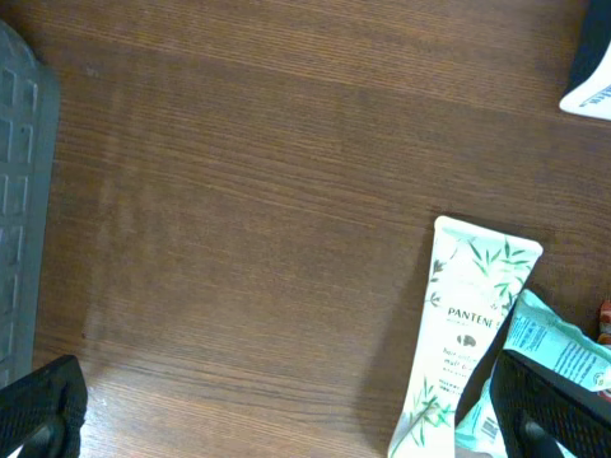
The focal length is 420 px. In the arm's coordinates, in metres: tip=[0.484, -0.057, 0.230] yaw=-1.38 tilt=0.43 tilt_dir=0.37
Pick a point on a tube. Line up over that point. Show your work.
Tube: pixel (484, 260)
Where the gripper would land: (314, 263)
Gap right in the picture ≈ 0.123 m
Gap up in the picture ≈ 0.008 m
Picture right, in the arm's axes = (cos(yaw), sin(yaw)) = (cos(-1.38), sin(-1.38)) = (0.190, -0.982)
Picture up, in the arm's axes = (-sin(yaw), cos(yaw)) = (0.982, 0.190)
Move = gap right × picture right + gap up × picture up = 0.123 × (0.190, -0.982) + 0.008 × (0.982, 0.190) = (0.031, -0.119) m
Goal = tip + move = (0.484, -0.057) + (0.031, -0.119) = (0.515, -0.176) m
Distance to move = √(0.031² + (-0.119)²) = 0.123 m
Lined up before the move (within 0.02 m)? 0.123 ≥ 0.02, so no
